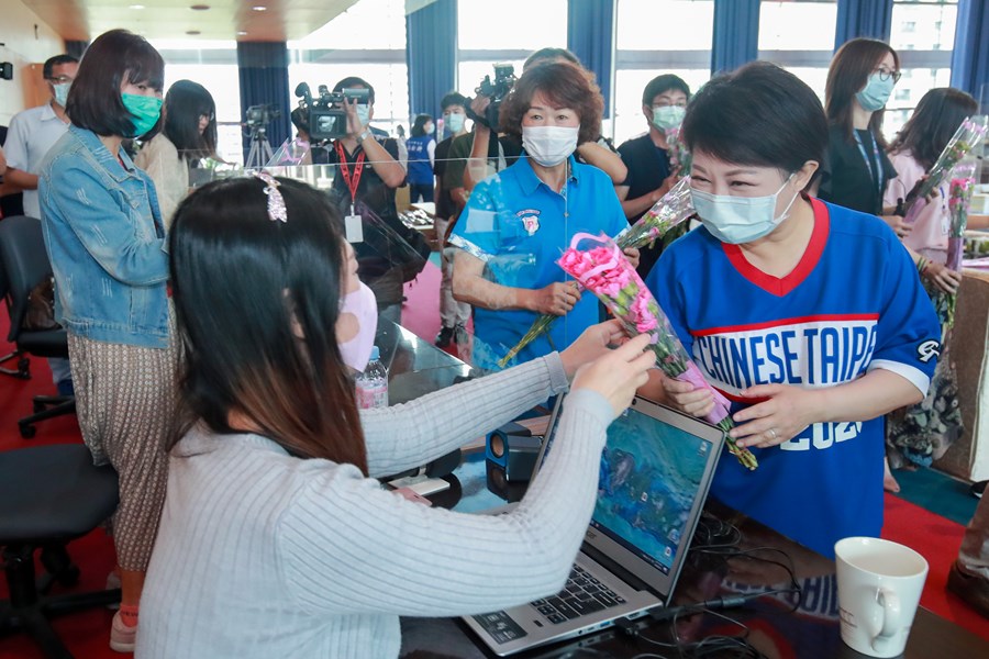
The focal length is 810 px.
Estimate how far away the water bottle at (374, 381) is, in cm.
180.8
